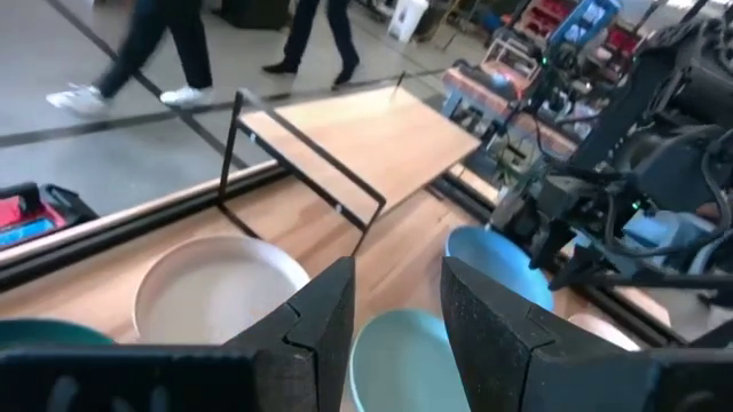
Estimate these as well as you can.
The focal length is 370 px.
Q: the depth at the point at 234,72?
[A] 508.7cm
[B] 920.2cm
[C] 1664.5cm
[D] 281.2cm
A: D
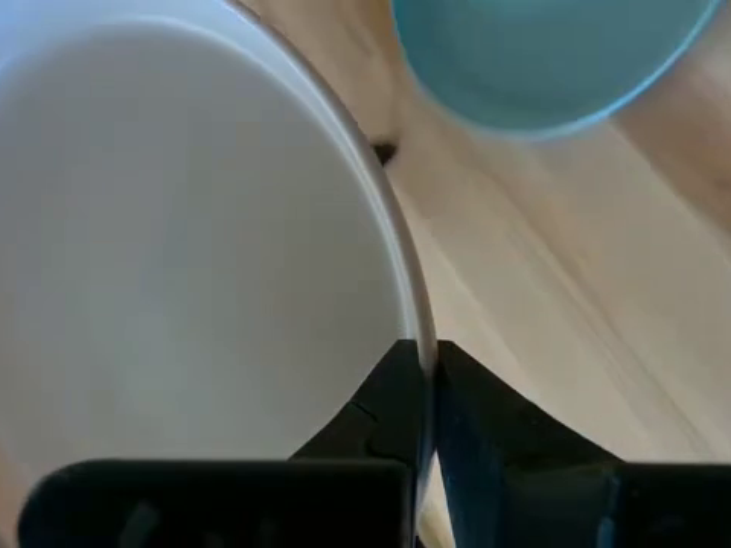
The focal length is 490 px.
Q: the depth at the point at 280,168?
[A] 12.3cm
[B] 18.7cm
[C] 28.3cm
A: A
